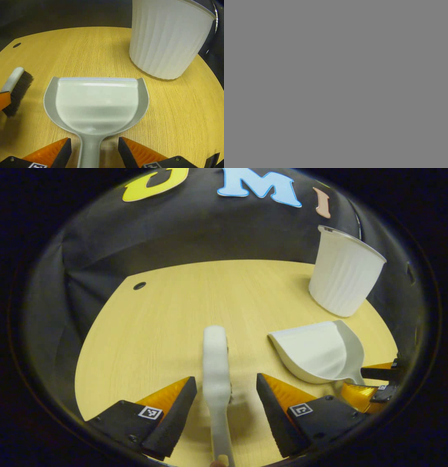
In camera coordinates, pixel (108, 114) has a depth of 0.171 m.
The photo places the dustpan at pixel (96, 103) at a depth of 0.179 m.
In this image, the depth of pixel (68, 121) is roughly 0.152 m.
